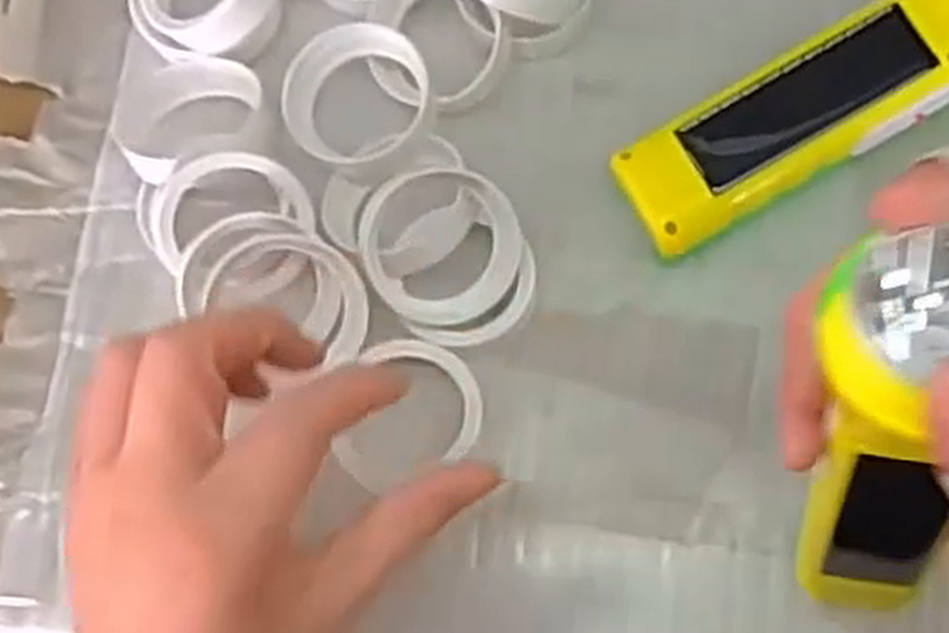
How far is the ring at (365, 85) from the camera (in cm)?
42.3
